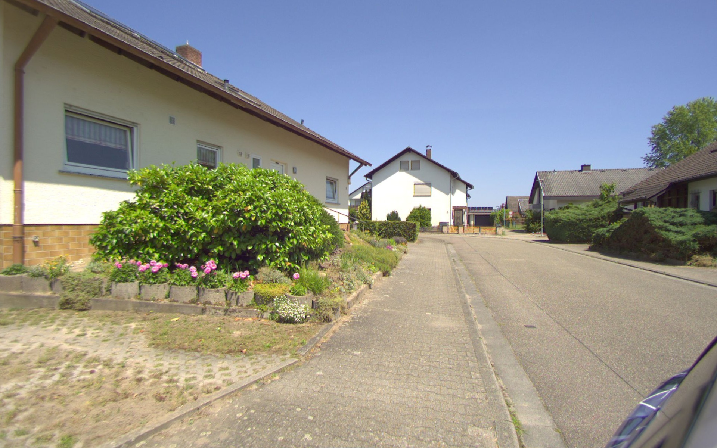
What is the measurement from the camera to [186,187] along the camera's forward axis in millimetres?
6024

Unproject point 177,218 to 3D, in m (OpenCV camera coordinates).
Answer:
(-2.76, -0.01, 5.79)

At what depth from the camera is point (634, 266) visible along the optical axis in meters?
12.4

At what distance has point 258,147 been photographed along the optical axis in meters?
11.6

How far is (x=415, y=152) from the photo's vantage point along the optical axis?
42.7 m

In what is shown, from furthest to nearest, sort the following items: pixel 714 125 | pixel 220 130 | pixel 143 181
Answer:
pixel 714 125, pixel 220 130, pixel 143 181

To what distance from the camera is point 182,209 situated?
5641mm

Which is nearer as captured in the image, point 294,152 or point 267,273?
point 267,273

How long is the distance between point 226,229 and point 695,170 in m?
22.0

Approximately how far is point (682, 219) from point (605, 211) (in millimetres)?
9351

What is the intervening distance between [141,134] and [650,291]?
11026 mm

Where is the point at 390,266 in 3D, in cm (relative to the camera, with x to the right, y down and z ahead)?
(99, 121, 1006)

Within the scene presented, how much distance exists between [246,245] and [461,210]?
142ft

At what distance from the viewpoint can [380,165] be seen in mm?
43462

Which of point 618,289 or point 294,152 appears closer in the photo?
point 618,289

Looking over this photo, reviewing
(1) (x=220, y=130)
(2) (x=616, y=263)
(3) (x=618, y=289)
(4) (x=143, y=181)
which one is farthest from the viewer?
(2) (x=616, y=263)

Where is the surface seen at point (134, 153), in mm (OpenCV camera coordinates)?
(-4539, -1318, 7699)

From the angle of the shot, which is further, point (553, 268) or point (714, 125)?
point (714, 125)

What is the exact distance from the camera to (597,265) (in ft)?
40.3

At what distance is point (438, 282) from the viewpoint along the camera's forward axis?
884 cm

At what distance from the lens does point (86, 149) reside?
33.8 feet

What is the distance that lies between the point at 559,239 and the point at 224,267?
83.1 feet

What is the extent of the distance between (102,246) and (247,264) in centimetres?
232
